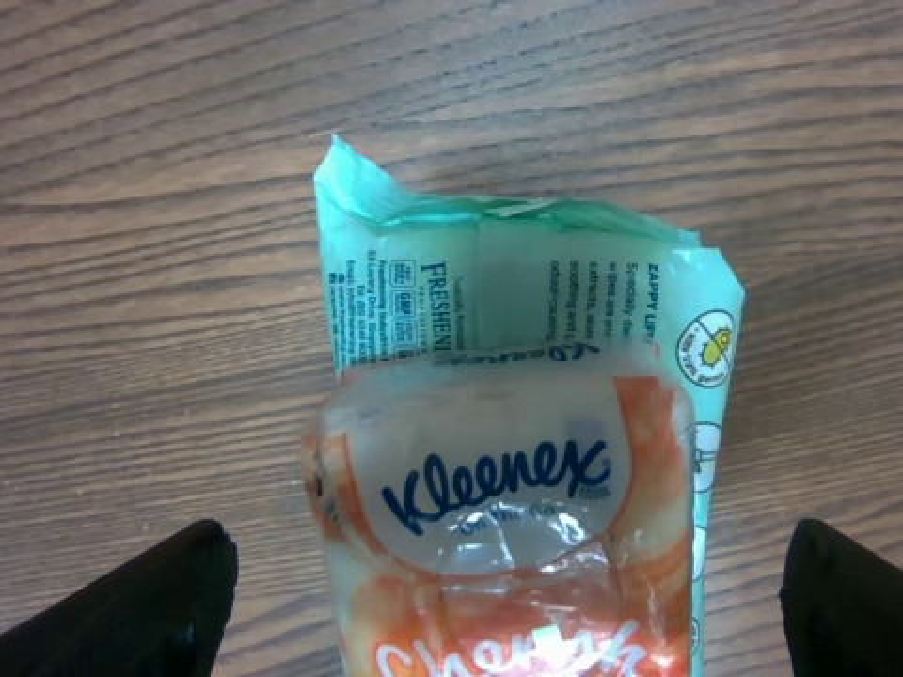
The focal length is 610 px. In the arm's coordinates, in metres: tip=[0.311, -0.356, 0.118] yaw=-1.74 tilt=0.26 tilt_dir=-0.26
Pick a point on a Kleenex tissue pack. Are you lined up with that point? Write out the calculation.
Kleenex tissue pack: pixel (516, 472)
Spot straight below the gripper: (492, 556)
Offset right in the image: about 0.003 m
Offset up in the image: about 0.020 m
Image right, in the arm's axes = (cos(yaw), sin(yaw)) = (cos(-1.74), sin(-1.74)) = (-0.168, -0.986)
Image up, in the arm's axes = (-sin(yaw), cos(yaw)) = (0.986, -0.168)
Move = offset right * image right + offset up * image up = 0.003 * (-0.168, -0.986) + 0.020 * (0.986, -0.168) = (0.019, -0.006) m
Goal = tip + move = (0.311, -0.356) + (0.019, -0.006) = (0.330, -0.362) m
Distance to move = sqrt(0.019^2 + (-0.006)^2) = 0.01992 m
Lined up (within 0.02 m)? 0.01992 < 0.02, so yes
